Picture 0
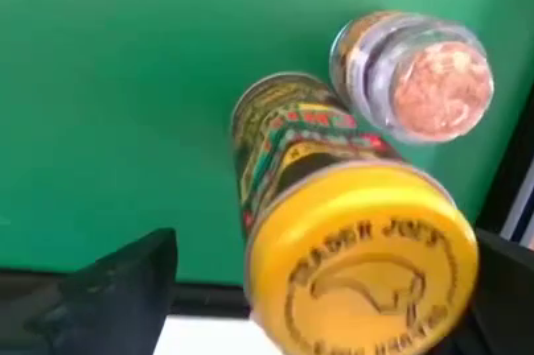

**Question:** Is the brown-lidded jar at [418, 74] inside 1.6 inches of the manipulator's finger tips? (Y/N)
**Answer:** N

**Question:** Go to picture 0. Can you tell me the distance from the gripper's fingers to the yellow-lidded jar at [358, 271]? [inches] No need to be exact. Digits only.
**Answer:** 1

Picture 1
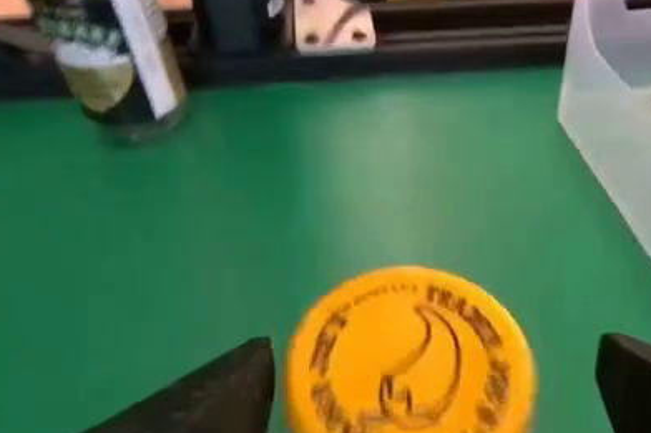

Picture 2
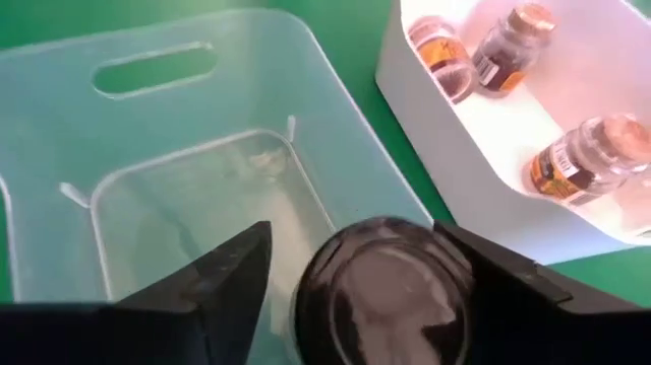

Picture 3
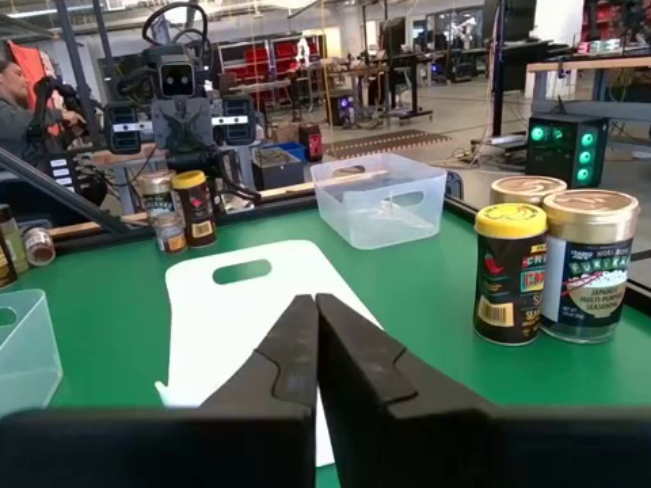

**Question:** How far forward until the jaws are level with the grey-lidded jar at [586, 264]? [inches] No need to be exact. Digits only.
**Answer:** 8

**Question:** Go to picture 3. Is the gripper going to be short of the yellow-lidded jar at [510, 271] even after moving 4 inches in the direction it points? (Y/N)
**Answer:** Y

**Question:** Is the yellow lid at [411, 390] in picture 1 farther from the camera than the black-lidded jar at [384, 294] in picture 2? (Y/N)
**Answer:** Y

